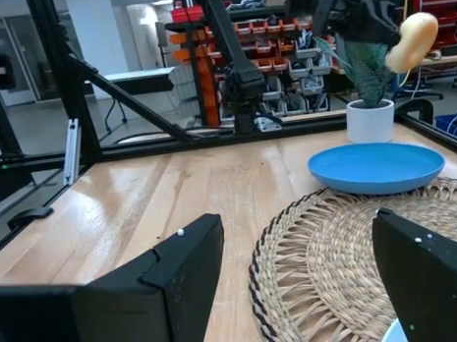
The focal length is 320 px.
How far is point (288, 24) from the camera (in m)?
2.139
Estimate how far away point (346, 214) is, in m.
0.411
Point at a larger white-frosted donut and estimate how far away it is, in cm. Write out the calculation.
Pixel: (406, 55)
Edge pixels: (401, 37), (429, 51)
Apparent span = sqrt((429 - 401)^2 + (51 - 37)^2) = 31 px
True span ≈ 4.4 cm
Depth = focal length * true span / apparent span = 320 * 4.4 / 31 = 45.4 cm
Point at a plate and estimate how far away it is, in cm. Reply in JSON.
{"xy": [371, 168], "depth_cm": 51.2}
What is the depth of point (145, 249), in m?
0.397
